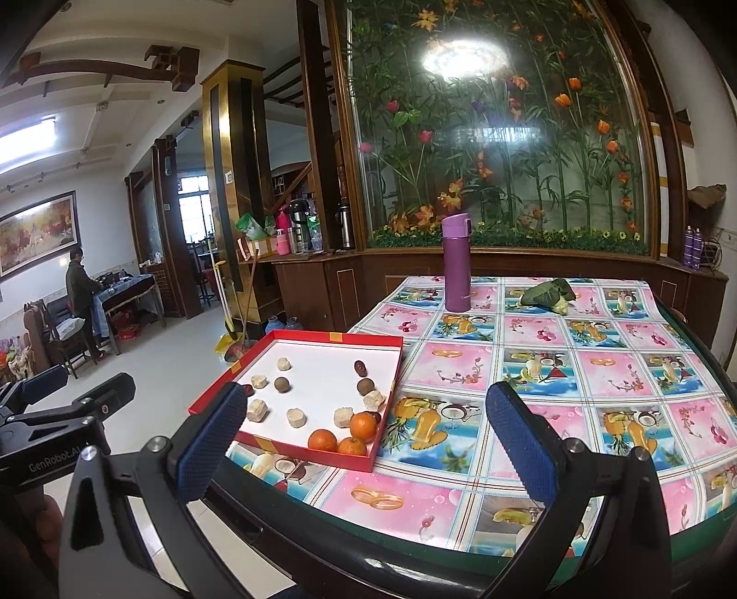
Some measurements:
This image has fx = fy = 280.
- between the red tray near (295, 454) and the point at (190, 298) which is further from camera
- The point at (190, 298).
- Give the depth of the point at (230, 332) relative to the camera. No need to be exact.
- 2.4 m.
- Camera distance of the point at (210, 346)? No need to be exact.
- 2.5 m.
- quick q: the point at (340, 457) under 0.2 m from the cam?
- No.
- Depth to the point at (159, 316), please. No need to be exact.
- 3.1 m.
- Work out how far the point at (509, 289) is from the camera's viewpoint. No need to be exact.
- 0.7 m.
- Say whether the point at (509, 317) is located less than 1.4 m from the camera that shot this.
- Yes.
